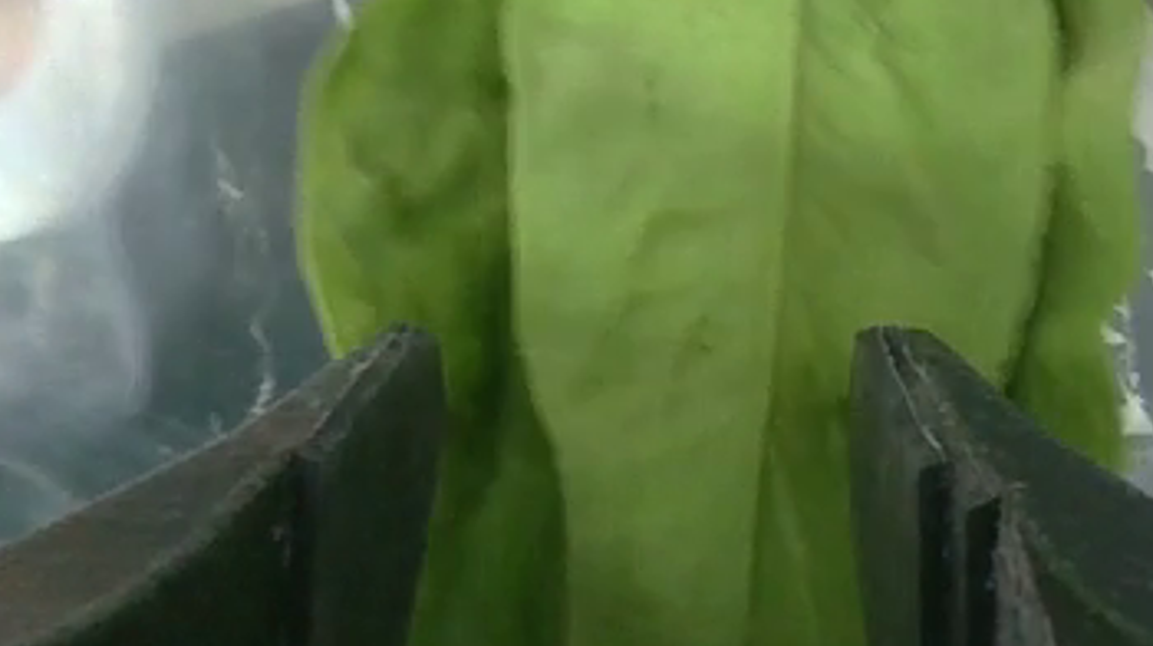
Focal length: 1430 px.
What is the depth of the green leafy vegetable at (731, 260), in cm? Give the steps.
True size ≈ 9.7 cm
Opposite edges: (300, 246), (1133, 274)
Size in pixels = √((1133 − 300)² + (274 − 246)²) = 833 px
Distance from the camera = focal length × true size ÷ size in pixels = 1430 × 9.7 ÷ 833 = 16.7 cm
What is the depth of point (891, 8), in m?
0.162
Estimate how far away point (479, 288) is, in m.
0.161
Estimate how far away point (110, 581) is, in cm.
8.3
